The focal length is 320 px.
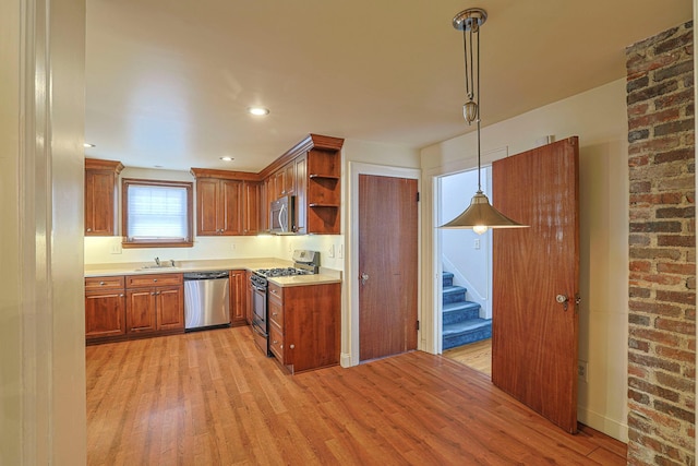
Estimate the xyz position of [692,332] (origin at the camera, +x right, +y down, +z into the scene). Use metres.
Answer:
(1.71, 0.49, 1.60)

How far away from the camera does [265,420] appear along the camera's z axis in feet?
7.95

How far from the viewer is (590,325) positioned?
229cm

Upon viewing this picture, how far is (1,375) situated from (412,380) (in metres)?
3.03

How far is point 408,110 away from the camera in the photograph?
104 inches

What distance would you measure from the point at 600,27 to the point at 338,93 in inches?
59.1

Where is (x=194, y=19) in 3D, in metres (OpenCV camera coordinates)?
(-0.72, -1.00, 1.50)

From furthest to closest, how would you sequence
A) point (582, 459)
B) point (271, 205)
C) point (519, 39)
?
point (271, 205) → point (582, 459) → point (519, 39)

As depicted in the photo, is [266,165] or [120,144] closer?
[120,144]

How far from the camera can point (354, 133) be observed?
10.6 ft

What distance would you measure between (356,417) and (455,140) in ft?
9.13

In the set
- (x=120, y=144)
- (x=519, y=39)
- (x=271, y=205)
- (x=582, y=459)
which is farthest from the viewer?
(x=271, y=205)

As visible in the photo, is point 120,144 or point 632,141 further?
point 120,144

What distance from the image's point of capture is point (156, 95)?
2.30 m

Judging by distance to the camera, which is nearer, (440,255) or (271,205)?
(440,255)

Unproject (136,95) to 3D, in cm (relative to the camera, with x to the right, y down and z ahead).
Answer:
(-152, -98, 229)

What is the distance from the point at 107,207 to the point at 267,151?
8.43 ft

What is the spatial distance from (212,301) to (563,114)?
467 centimetres

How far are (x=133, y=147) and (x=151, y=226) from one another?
63.0 inches

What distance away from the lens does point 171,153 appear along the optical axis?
398 cm

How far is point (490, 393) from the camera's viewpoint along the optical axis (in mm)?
2814

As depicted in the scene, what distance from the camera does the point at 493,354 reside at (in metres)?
2.96

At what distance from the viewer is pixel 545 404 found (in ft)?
7.85
